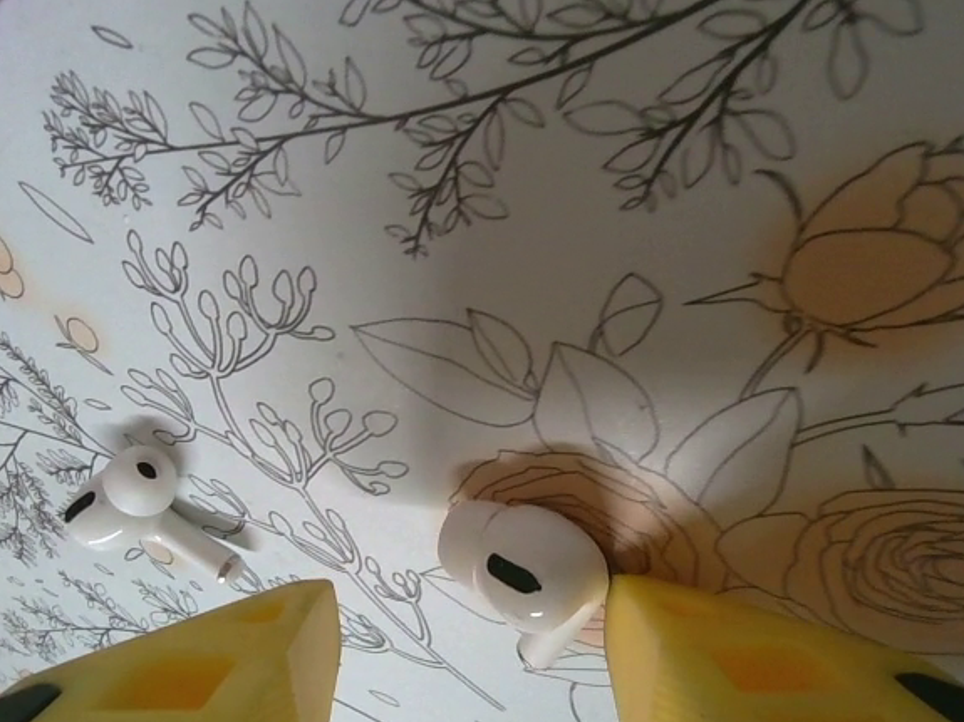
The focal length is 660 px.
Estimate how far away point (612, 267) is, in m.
0.069
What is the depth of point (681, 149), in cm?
6.1
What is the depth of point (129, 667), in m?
0.067
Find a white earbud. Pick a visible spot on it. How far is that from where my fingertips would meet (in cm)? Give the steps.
Where the fingertips would meet: at (472, 607), depth ≈ 9.3 cm
White earbud: at (535, 567), depth ≈ 8.4 cm
Forward = object depth − fingertip depth = 8.4 − 9.3 = -0.9 cm
Right of the fingertips ≈ 0.8 cm
Down from the fingertips ≈ -0.9 cm
Straight-line distance = √(forward² + right² + down²) = √((-0.9)² + 0.8² + (-0.9)²) = 1.5 cm
